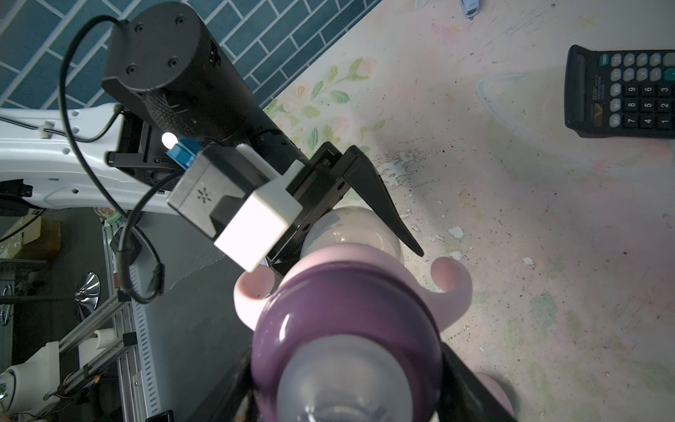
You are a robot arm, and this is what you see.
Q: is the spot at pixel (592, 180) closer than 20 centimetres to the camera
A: No
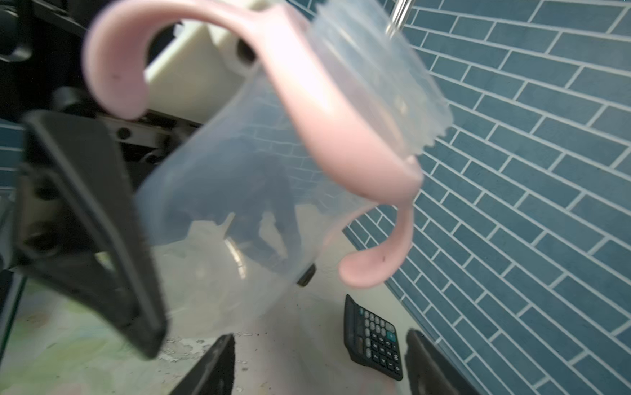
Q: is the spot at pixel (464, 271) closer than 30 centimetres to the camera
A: No
